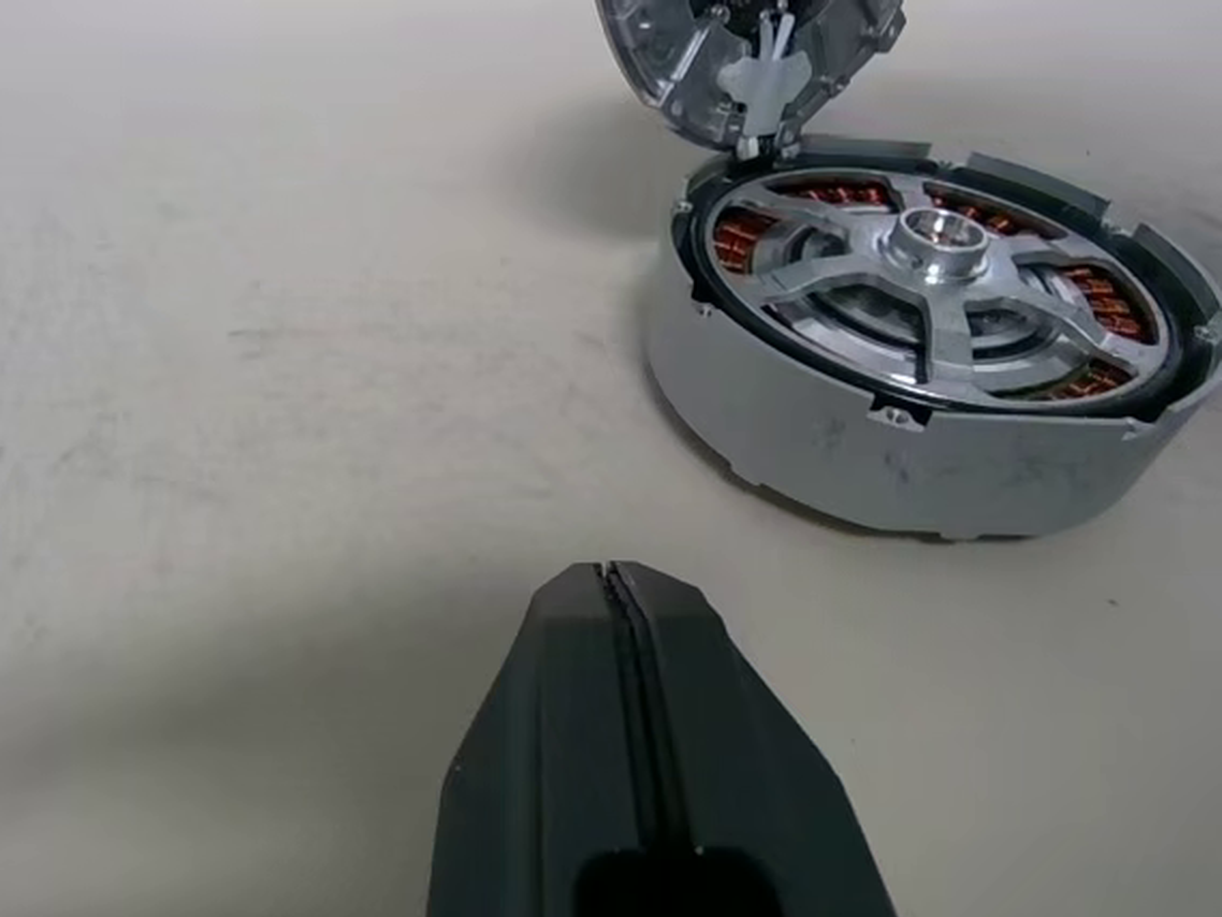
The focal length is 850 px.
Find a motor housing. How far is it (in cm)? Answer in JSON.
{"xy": [857, 460], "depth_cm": 12.8}
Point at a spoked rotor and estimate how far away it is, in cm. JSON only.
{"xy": [933, 241], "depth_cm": 14.4}
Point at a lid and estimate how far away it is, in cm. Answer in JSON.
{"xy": [750, 52], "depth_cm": 16.4}
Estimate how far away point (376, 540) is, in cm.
13.3
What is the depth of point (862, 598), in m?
0.129
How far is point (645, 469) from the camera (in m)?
0.146
